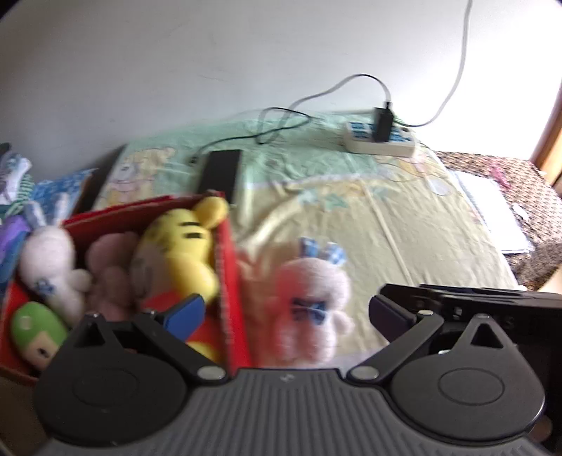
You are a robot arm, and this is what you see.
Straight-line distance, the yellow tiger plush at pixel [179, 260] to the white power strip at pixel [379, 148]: 472 millimetres.
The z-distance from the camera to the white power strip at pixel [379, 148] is 512 millimetres.
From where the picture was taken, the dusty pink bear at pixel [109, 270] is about 215 millimetres away.
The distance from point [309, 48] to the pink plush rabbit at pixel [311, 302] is 549 millimetres.
